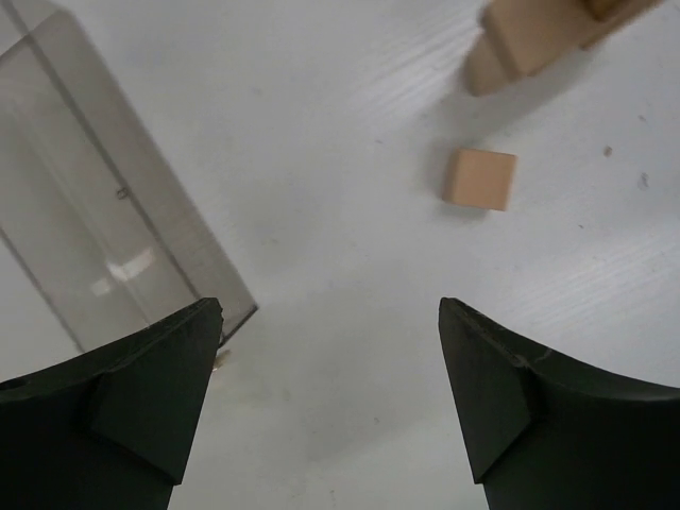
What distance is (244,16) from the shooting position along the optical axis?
24.3 cm

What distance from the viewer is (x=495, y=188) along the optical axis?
0.219 m

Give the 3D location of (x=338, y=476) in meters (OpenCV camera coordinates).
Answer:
(-0.003, 0.153, 0.294)

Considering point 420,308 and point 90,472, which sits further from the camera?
point 420,308

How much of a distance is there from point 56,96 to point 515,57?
0.271 metres

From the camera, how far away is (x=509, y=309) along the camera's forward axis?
0.849 ft

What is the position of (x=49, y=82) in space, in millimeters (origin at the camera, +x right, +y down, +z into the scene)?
(-186, -113, 261)

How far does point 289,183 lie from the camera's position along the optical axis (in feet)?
0.847

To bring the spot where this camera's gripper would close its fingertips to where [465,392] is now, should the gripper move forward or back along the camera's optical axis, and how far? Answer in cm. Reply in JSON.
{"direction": "back", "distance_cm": 3.2}

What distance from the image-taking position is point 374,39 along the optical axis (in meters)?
0.238

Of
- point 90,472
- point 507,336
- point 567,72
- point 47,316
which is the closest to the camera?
point 90,472

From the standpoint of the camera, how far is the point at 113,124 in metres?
0.262

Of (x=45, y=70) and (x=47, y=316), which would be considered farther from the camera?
(x=47, y=316)

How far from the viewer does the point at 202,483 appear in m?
0.307

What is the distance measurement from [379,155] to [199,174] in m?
0.114

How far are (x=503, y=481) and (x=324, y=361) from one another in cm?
19.4

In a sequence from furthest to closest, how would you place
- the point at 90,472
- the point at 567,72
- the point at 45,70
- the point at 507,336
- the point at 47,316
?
the point at 47,316 → the point at 45,70 → the point at 567,72 → the point at 507,336 → the point at 90,472

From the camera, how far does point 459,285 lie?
0.850ft

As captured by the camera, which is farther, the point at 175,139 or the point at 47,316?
the point at 47,316

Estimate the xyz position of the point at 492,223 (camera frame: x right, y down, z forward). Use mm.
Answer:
(90, -22, 250)

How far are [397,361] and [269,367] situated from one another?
8.7 cm

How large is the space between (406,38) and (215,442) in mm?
295

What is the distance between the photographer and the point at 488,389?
99 mm

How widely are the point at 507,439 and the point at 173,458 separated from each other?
0.083 metres

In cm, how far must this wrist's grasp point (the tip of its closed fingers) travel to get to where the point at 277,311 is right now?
13.2

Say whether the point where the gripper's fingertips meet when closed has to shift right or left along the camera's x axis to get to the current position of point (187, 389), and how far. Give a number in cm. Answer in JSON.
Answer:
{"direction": "left", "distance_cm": 3.9}

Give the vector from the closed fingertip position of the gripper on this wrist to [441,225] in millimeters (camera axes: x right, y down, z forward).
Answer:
(66, -38, 104)
